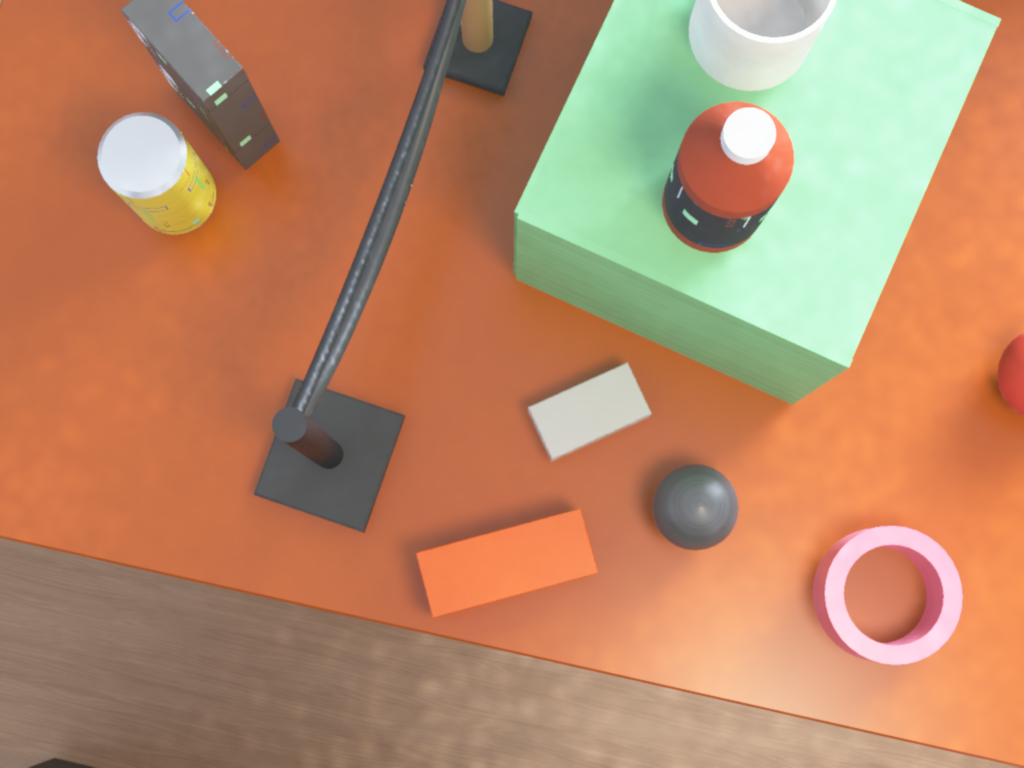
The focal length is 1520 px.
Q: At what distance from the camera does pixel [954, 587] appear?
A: roughly 1153 millimetres
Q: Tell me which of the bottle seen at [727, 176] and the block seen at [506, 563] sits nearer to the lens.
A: the bottle
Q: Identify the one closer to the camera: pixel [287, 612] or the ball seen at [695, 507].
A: the ball seen at [695, 507]
